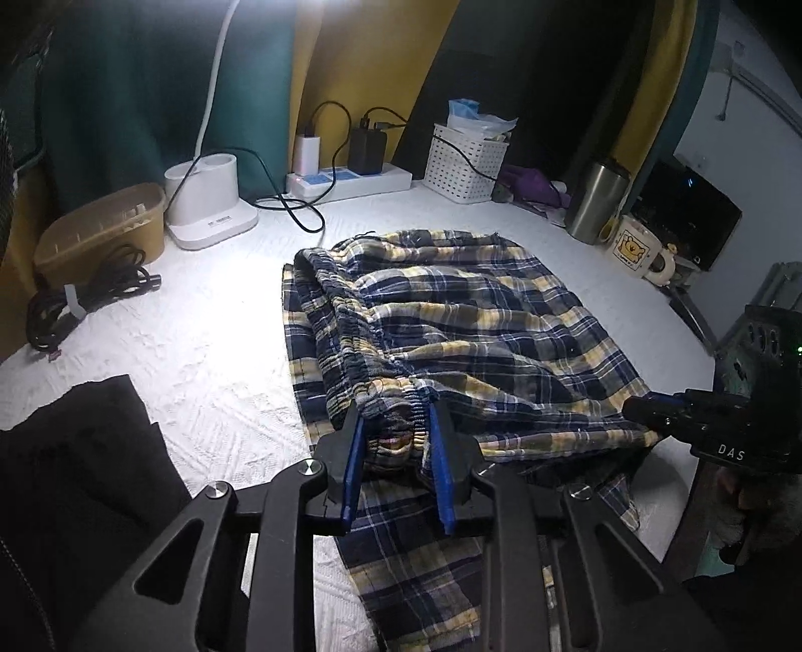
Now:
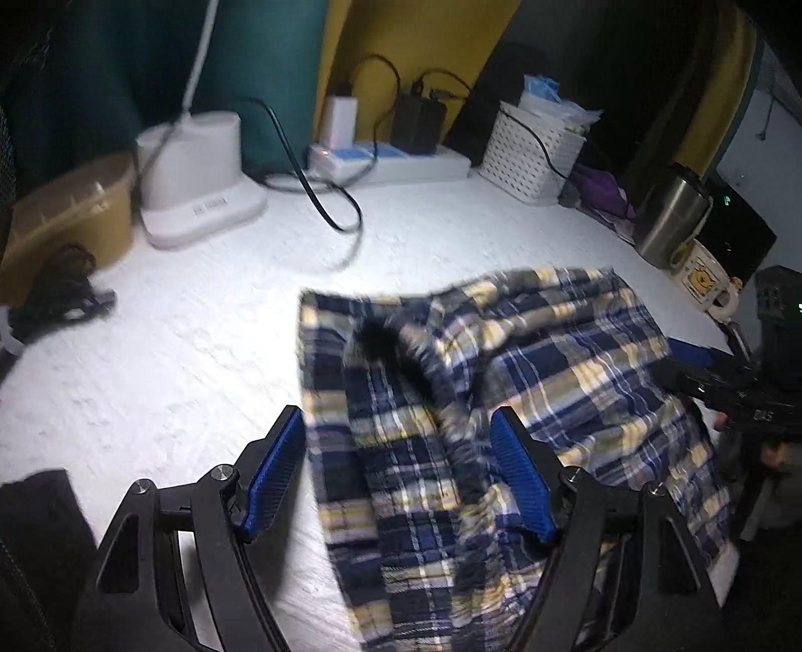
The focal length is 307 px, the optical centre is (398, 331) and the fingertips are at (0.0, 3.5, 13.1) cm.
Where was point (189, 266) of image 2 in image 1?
[209, 259]
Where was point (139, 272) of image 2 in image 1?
[172, 265]
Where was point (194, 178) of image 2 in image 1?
[206, 201]
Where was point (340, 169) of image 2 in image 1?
[308, 190]
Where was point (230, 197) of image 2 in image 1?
[233, 214]
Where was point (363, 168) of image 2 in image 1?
[326, 188]
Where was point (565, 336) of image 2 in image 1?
[447, 274]
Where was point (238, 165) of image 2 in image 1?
[236, 191]
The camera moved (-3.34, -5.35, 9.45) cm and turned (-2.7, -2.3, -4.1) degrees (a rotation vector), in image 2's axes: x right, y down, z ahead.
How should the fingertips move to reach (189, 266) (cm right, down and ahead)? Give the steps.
Match in image 1: (209, 259)
Lens distortion: too large to triangulate
Depth ≈ 16.3 cm
Right of the camera ≈ -13.7 cm
Down from the camera ≈ -4.2 cm
From the fingertips = (right, down, depth) − fingertips = (-13.7, -4.2, 16.3) − (0.0, 3.5, 13.1) = (-13.7, -7.7, 3.2) cm
If I closed now, would that point be between the fingertips? no
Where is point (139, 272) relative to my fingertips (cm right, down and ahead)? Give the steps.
Match in image 1: (172, 265)
Lens distortion: too large to triangulate
Depth ≈ 14.8 cm
Right of the camera ≈ -17.5 cm
Down from the camera ≈ -3.9 cm
From the fingertips = (right, down, depth) − fingertips = (-17.5, -3.9, 14.8) − (0.0, 3.5, 13.1) = (-17.5, -7.4, 1.7) cm
If I closed now, would that point be between the fingertips? no
